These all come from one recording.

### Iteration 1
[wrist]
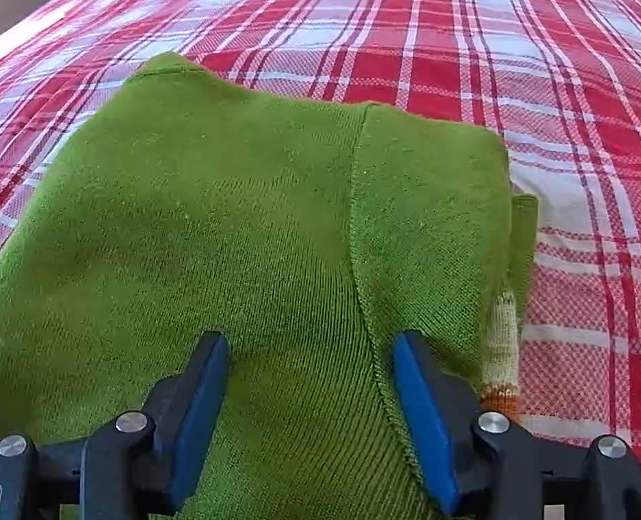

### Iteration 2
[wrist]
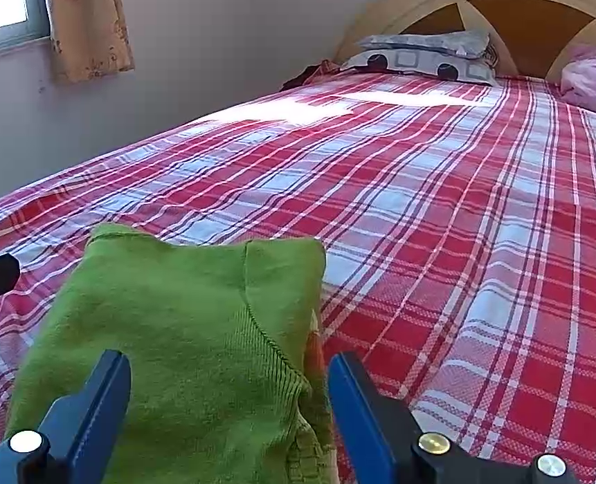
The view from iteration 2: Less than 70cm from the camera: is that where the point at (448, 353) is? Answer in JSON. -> {"answer": true}
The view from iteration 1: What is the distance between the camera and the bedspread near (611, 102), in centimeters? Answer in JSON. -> {"answer_cm": 23.1}
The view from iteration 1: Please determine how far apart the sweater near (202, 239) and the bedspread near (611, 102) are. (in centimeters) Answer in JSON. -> {"answer_cm": 28.3}
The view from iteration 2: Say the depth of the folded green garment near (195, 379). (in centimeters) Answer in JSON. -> {"answer_cm": 22.9}
